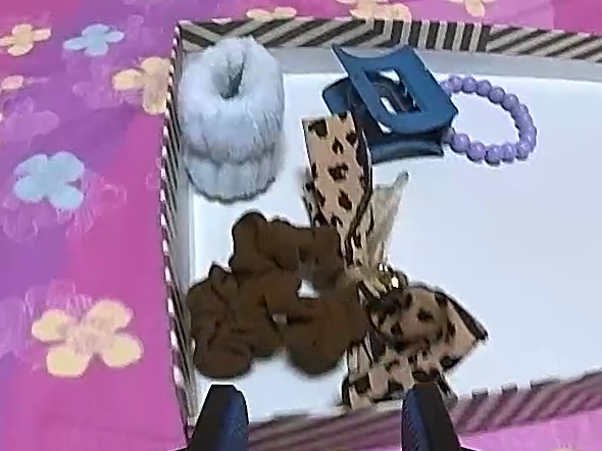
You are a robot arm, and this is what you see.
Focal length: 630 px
in the picture, is the brown scrunchie at pixel (270, 308) down or up relative to the pale blue fluffy scrunchie at pixel (226, 129)?
Answer:
Down
Taking the leopard bow at pixel (399, 332) as the fixed target, in which direction, right or left, must the brown scrunchie at pixel (270, 308) travel within the frame?
Answer:
Right
If the pale blue fluffy scrunchie at pixel (226, 129) were picked up and set down at the leopard bow at pixel (399, 332), which way would it have moved across the image: left or right?
Answer:
Right
With the leopard bow at pixel (399, 332) as the reference, is the pale blue fluffy scrunchie at pixel (226, 129) down or up on screen?
Answer:
Up
